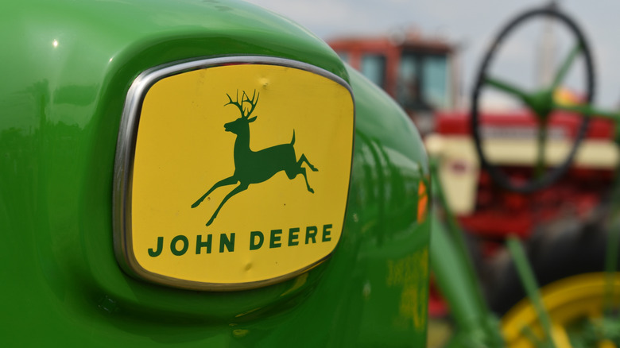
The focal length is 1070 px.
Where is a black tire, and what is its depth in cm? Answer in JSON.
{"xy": [552, 263], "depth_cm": 330.4}
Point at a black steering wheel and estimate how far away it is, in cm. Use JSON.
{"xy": [534, 102], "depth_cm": 282.2}
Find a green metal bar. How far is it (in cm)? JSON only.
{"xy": [457, 235], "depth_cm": 229.6}
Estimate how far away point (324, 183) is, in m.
1.312
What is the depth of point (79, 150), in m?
1.174
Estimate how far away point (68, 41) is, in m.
1.195
